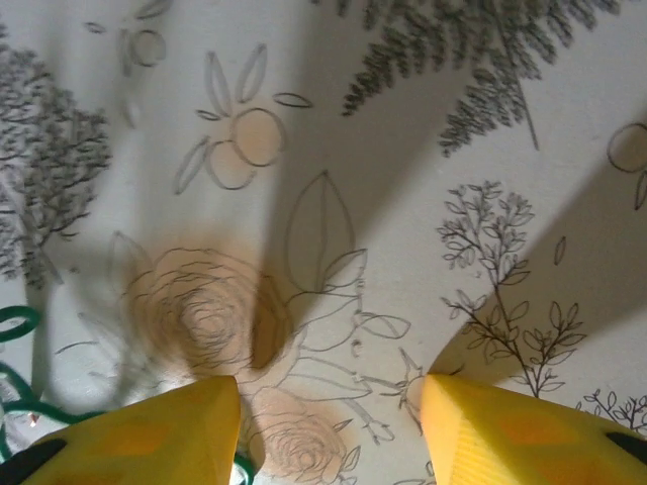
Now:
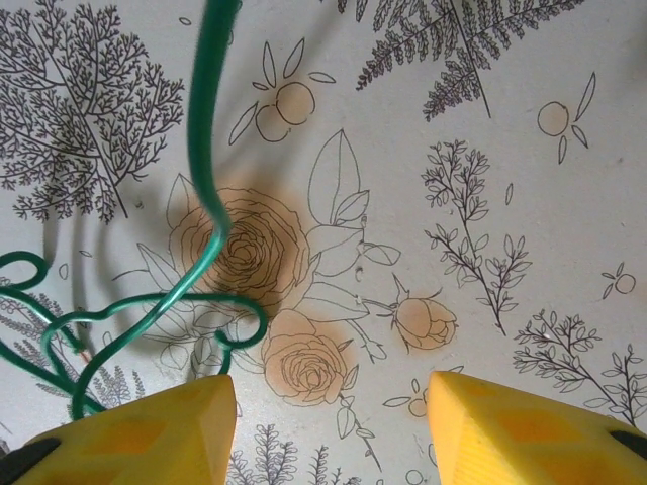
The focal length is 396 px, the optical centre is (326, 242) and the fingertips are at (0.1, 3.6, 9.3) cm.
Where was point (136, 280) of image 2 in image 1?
[84, 354]
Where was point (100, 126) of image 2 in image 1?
[9, 174]
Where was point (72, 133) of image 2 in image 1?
out of view
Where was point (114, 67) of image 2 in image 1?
[12, 96]
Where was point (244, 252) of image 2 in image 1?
[209, 323]
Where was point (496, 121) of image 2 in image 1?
[546, 154]
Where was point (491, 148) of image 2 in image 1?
[538, 190]
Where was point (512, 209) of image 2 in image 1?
[562, 270]
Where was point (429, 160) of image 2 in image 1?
[447, 208]
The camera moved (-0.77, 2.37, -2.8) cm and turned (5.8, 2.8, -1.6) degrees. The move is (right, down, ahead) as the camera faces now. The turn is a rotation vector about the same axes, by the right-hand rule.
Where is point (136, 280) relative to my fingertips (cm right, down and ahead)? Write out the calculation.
Match in image 1: (84, 354)
Lens distortion: small
Without the rotation = (84, 354) rotated by (-5.8, -2.8, 1.6) degrees = (44, 396)
Disparity in y = 396 - 280 = 116 px
Pixels from centre = 396 - 242 = 154 px
Depth = (focal length * move down - pixels from centre * move ahead) / disparity = (396 * 2.37 - 154 * (-2.8)) / 116 = (938.52 - (-431.2)) / 116 = 1369.72 / 116 = 11.8 cm
Right of the camera = (x - centre x) * depth / focal length = (136 - 326) * 11.8 / 396 = -5.7 cm
Down from the camera = (y - centre y) * depth / focal length = (280 - 242) * 11.8 / 396 = 1.1 cm
Offset = (right, down, depth) - fingertips = (-5.7, 1.1, 11.8) - (0.1, 3.6, 9.3) = (-5.8, -2.5, 2.5) cm
Between the fingers? no
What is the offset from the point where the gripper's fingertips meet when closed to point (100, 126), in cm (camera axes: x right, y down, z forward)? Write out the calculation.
Match in image 1: (9, 174)
Lens distortion: small
Without the rotation = (9, 174) rotated by (-5.8, -2.8, 1.6) degrees = (-18, 203)
Disparity in x = -18 - 100 = -118 px
Pixels from centre = -18 - 326 = -344 px
Depth = (focal length * move right - pixels from centre * move ahead) / disparity = (396 * (-0.77) - (-344) * (-2.8)) / (-118) = (-304.92 - 963.2) / (-118) = -1268.12 / (-118) = 10.7 cm
Right of the camera = (x - centre x) * depth / focal length = (100 - 326) * 10.7 / 396 = -6.1 cm
Down from the camera = (y - centre y) * depth / focal length = (126 - 242) * 10.7 / 396 = -3.1 cm
Offset = (right, down, depth) - fingertips = (-6.1, -3.1, 10.7) - (0.1, 3.6, 9.3) = (-6.2, -6.7, 1.4) cm
Between the fingers? no
